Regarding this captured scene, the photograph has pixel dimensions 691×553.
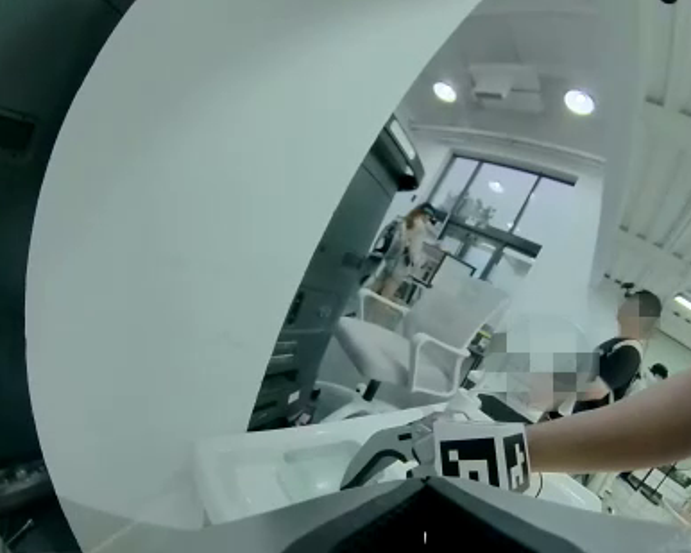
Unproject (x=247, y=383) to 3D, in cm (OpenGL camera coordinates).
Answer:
(-10.4, -10.5, -26.9)

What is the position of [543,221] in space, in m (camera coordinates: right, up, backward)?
(3.788, 1.306, -4.490)

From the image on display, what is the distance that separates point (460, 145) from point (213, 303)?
7.058 meters

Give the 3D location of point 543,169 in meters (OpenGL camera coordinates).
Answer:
(3.899, 2.498, -4.656)

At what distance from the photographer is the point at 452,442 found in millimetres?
175

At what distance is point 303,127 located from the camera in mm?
211

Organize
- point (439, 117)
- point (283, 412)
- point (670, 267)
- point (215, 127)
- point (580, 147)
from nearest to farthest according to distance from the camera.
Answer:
point (215, 127) < point (283, 412) < point (670, 267) < point (580, 147) < point (439, 117)

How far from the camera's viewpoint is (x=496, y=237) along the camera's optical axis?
524.2 centimetres

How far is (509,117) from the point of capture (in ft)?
14.539

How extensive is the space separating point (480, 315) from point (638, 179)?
7.365 ft

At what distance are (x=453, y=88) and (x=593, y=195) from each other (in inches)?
138.35

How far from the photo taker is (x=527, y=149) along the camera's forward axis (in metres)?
4.749

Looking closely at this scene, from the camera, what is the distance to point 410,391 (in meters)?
0.865

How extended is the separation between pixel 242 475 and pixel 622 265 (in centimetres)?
479.0

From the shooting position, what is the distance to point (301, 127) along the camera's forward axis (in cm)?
21.1

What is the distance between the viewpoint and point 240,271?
0.752 ft

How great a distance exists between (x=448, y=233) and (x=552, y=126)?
10.457ft

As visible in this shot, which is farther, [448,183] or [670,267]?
[448,183]

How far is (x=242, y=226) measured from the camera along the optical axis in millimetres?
217

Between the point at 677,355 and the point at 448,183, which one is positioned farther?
the point at 448,183

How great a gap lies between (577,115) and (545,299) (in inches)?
128.57

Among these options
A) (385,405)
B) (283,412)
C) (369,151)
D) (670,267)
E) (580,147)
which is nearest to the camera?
(369,151)

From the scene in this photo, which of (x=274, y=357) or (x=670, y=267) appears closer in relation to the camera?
(x=274, y=357)
